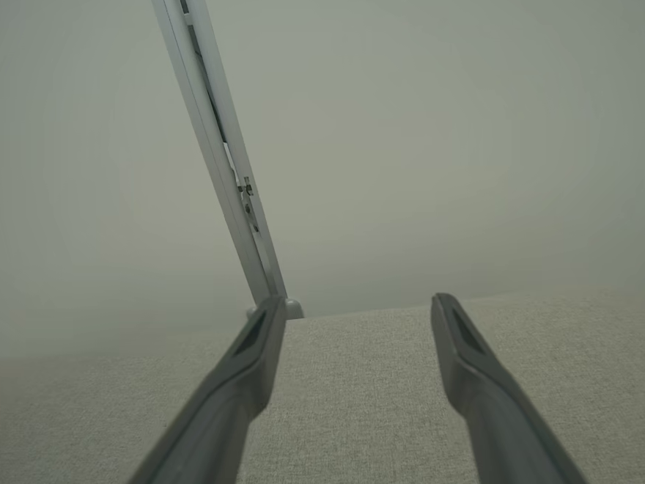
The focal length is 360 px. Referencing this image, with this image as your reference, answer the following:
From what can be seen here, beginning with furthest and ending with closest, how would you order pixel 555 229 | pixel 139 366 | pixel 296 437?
pixel 555 229 > pixel 139 366 > pixel 296 437

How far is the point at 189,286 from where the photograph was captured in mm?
758

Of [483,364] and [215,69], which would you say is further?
[215,69]

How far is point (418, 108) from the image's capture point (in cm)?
58.2

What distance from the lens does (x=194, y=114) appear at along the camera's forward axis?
63.3cm

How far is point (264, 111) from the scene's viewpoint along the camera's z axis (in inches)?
24.51

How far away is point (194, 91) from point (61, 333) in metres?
0.635

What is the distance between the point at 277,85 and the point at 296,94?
0.033 metres

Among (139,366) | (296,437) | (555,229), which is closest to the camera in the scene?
(296,437)

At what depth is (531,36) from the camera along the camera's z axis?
51.9cm

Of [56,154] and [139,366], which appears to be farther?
[56,154]

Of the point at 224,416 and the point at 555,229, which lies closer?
the point at 224,416

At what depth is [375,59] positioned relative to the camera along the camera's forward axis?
0.567 metres

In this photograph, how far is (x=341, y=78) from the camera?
58.6 centimetres

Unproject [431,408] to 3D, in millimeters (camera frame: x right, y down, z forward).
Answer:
(88, 134, 276)

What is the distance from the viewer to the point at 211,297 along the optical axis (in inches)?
30.03

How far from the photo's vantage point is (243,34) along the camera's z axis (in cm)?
58.5

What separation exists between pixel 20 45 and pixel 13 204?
11.32 inches

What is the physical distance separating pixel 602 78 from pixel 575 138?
9.0cm

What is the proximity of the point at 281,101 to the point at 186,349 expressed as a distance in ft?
1.340

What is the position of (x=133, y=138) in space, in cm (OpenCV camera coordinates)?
(-32.2, -17.6, 65.7)

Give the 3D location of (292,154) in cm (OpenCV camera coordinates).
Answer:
(-5.2, -15.0, 64.3)

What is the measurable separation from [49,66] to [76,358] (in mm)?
476
